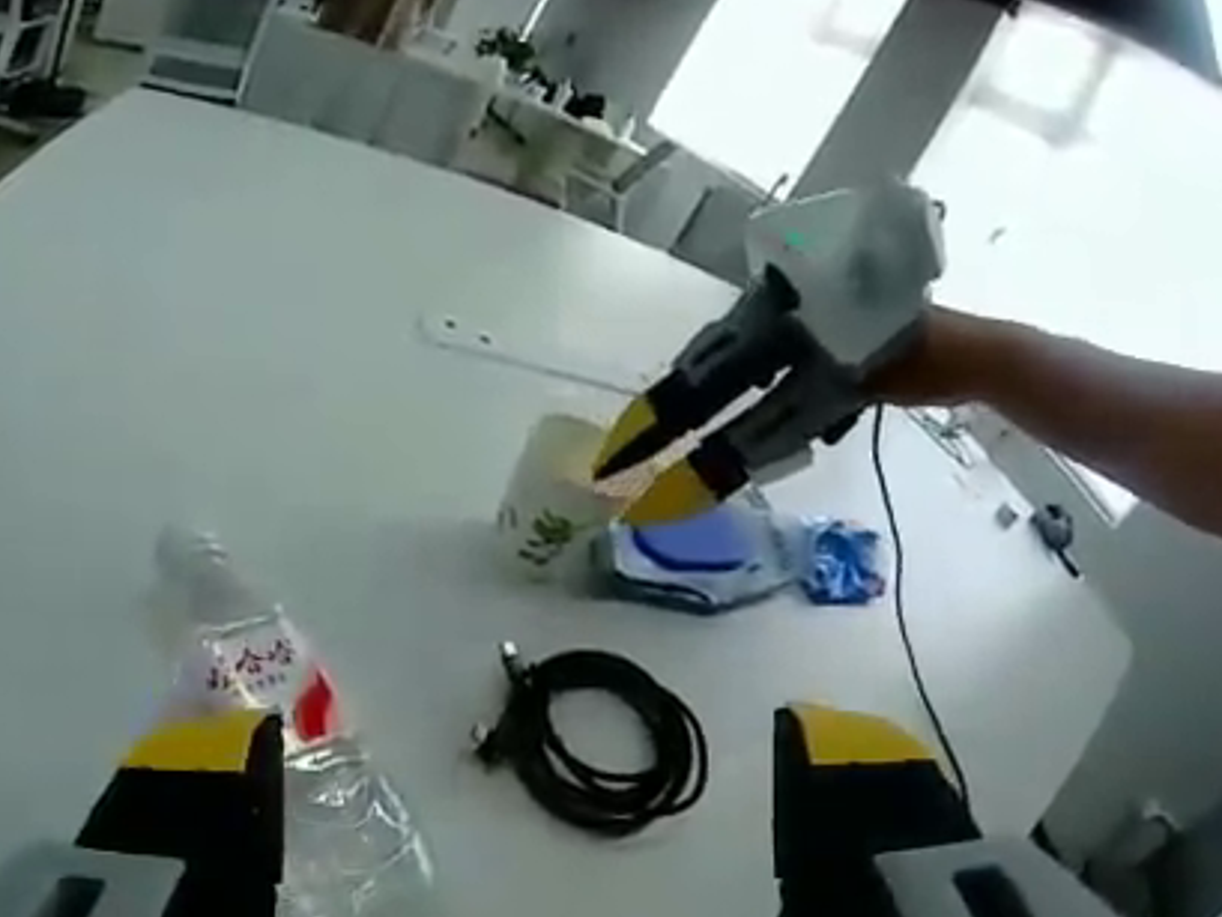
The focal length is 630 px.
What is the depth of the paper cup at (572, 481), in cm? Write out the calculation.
Physical span ≈ 9.5 cm
Endpoints: (533, 577), (596, 425)
Span in pixels = √((596 − 533)² + (577 − 425)²) = 165 px
Depth = focal length × physical span ÷ span in pixels = 630 × 9.5 ÷ 165 = 36.3 cm
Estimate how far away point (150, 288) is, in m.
0.406
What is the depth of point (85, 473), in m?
0.267
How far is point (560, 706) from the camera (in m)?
0.304
